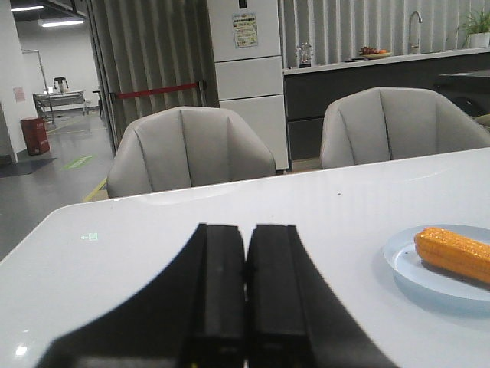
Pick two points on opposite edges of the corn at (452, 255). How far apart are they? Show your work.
Physical size ≈ 4.7 cm
Edge pixels: (448, 270), (460, 234)
Size in pixels = √((460 − 448)² + (270 − 234)²) = 38 px
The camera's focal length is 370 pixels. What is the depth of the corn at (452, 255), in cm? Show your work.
Distance from the camera = focal length × physical size / size in pixels = 370 × 4.7 / 38 = 45.8 cm
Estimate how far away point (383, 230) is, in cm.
59.6
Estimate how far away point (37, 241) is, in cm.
69.6
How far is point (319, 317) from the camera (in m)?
0.077
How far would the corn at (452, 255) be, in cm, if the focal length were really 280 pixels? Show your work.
Distance from the camera = focal length × physical size / size in pixels = 280 × 4.7 / 38 = 34.6 cm
